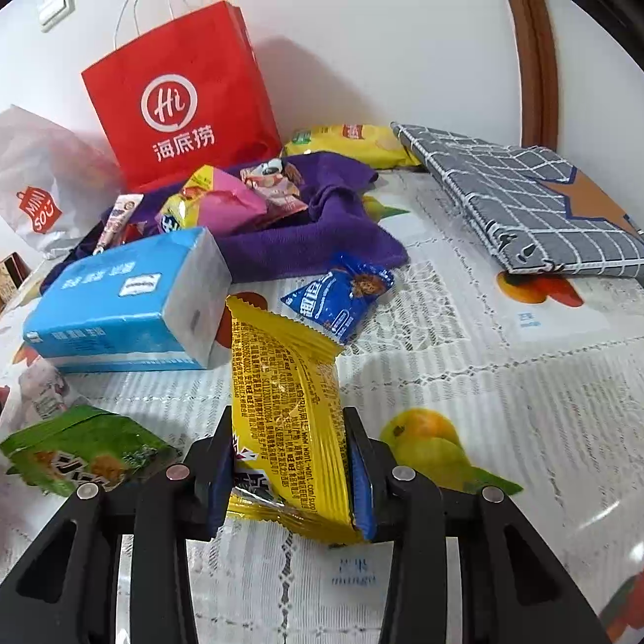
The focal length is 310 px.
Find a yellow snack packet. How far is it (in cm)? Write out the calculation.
Location: (288, 428)
Edge pixels: (232, 420), (342, 419)
Size in pixels = sqrt((342 - 232)^2 + (420 - 419)^2) = 110 px
True size: about 3.5 cm
Depth = focal length * true size / size in pixels = 310 * 3.5 / 110 = 9.9 cm
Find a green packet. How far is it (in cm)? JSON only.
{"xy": [68, 450], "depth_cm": 10.4}
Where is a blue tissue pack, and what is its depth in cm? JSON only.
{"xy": [142, 305], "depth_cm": 14.9}
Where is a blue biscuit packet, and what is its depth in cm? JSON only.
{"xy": [335, 301], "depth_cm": 18.1}
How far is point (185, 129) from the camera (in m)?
0.317
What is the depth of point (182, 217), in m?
0.227
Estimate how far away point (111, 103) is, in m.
0.273
